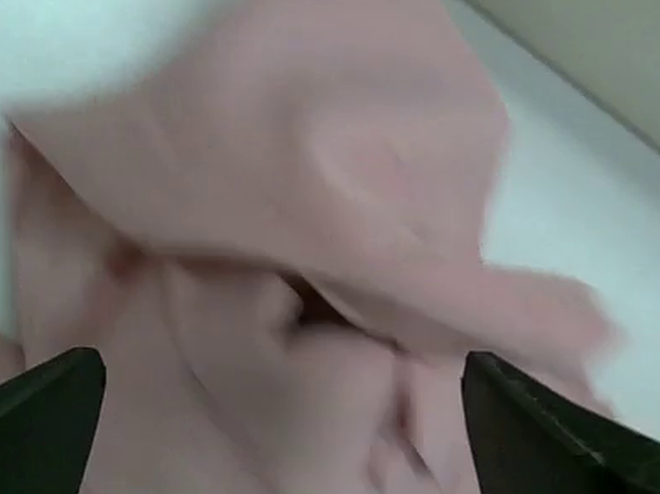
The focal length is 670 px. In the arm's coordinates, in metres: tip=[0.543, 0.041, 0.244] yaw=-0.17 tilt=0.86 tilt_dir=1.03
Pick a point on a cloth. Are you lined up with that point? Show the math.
Cloth: at (250, 220)
Where the gripper would land, going straight down: (141, 284)
Offset right in the image ≈ 0.051 m
Offset up in the image ≈ 0.032 m
Image right, in the arm's axes = (cos(yaw), sin(yaw)) = (cos(-0.17), sin(-0.17)) = (0.986, -0.169)
Image up, in the arm's axes = (-sin(yaw), cos(yaw)) = (0.169, 0.986)
Move = offset right × image right + offset up × image up = 0.051 × (0.986, -0.169) + 0.032 × (0.169, 0.986) = (0.056, 0.023) m
Target = tip + move = (0.543, 0.041) + (0.056, 0.023) = (0.599, 0.064) m
Length of the move = √(0.056² + 0.023²) = 0.061 m
Lined up (within 0.02 m)? 0.061 ≥ 0.02, so no
